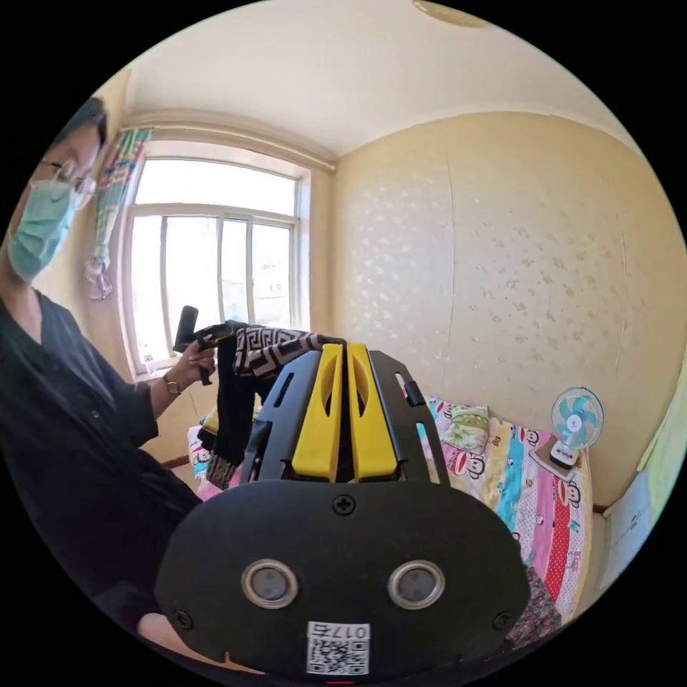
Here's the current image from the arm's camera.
Q1. I want to know how far point (354,230) is from the camera. Report lengths in metres. Round it.
A1. Roughly 1.7 meters.

Q2. I want to know how far point (474,452) is from the camera. Report lengths in metres. Round it.
A2. Roughly 0.9 meters.

Q3. I want to know how far point (479,378) is from the camera. Report lengths in metres. Round it.
A3. Roughly 1.2 meters.

Q4. I want to know how far point (435,199) is from the camera. Report lengths in metres. Round it.
A4. Roughly 1.1 meters.

